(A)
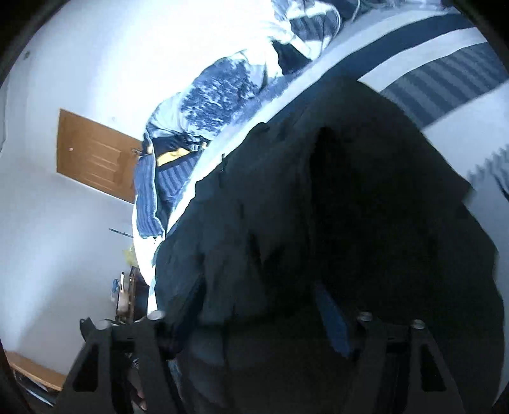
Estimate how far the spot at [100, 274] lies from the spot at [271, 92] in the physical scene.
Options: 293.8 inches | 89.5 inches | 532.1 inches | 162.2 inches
89.5 inches
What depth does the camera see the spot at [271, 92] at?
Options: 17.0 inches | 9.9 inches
17.0 inches
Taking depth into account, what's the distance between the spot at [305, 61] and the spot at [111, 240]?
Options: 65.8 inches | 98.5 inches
98.5 inches
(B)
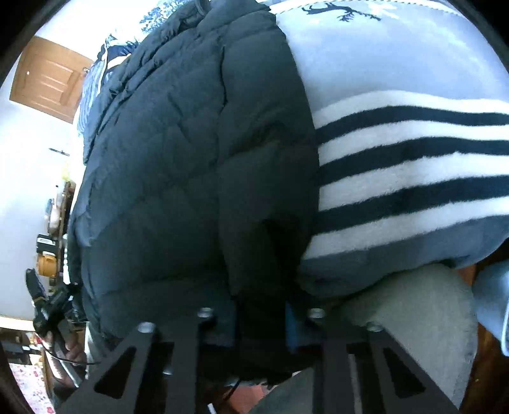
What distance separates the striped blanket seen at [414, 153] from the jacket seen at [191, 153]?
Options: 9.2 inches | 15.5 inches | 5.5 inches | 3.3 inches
5.5 inches
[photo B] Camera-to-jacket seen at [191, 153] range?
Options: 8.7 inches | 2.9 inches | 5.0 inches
5.0 inches
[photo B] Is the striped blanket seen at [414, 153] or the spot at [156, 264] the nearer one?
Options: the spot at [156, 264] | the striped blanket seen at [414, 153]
the striped blanket seen at [414, 153]
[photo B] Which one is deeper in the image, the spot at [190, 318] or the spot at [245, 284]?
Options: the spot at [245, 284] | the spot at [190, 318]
the spot at [245, 284]
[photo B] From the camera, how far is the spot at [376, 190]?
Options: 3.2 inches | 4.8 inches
3.2 inches
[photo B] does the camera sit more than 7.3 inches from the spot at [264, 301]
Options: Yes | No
No
